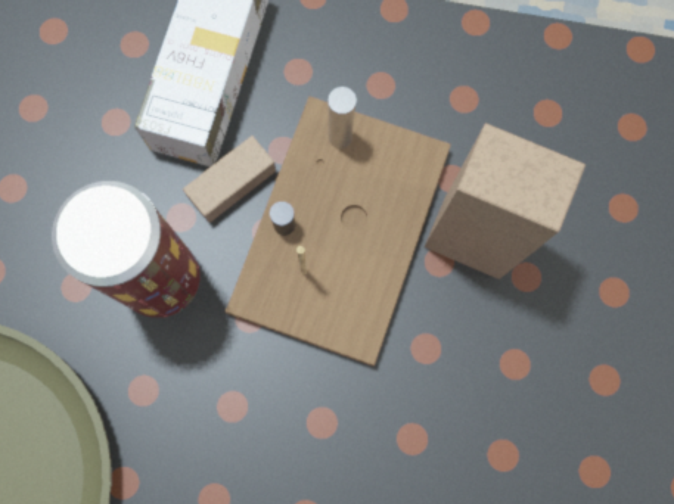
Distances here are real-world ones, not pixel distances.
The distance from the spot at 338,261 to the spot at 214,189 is 3.6 inches.
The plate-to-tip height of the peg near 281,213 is 1.2 inches.
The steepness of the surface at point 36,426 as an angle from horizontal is 0°.
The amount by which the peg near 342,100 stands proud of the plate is 2.4 inches.
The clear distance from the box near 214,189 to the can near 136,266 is 0.8 inches.
